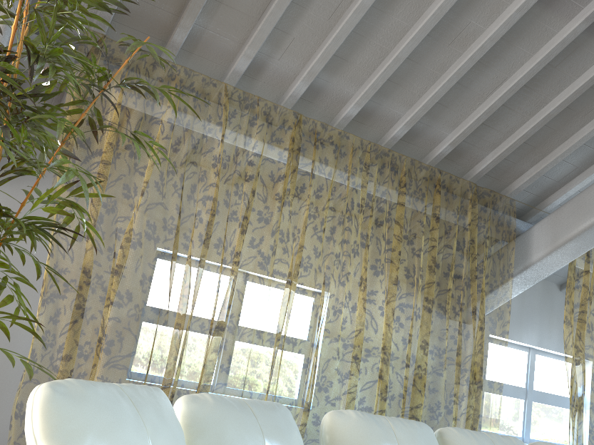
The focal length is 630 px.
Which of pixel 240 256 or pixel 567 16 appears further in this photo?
pixel 240 256

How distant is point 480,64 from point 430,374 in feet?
19.6

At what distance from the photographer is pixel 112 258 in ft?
30.9

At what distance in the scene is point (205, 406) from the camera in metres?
1.64

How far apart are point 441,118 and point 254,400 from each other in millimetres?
3201

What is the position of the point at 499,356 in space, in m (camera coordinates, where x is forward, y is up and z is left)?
(10.05, -2.11, -3.20)

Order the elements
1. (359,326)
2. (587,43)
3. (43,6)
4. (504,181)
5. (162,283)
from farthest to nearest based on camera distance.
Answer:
(359,326)
(162,283)
(504,181)
(587,43)
(43,6)

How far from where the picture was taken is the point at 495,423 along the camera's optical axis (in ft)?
31.6

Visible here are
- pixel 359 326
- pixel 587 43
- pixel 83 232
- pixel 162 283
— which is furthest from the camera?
pixel 359 326

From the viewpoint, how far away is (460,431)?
2242 mm

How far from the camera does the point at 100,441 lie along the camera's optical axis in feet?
3.80

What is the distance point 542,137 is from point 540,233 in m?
0.81

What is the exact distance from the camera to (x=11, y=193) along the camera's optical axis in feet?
13.4

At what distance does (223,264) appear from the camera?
30.6 feet

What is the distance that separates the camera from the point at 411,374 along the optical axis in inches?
356

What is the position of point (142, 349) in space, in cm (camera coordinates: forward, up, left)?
(898, -180, 218)

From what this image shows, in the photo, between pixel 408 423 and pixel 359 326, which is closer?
pixel 408 423

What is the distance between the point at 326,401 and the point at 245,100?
4.69 m

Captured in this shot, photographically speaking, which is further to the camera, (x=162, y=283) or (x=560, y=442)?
(x=162, y=283)

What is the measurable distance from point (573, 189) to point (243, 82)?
9.51 ft

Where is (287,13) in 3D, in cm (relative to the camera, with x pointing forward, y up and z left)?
(375, 125, 6)

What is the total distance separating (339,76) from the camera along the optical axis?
416 cm

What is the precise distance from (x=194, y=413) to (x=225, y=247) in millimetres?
7901
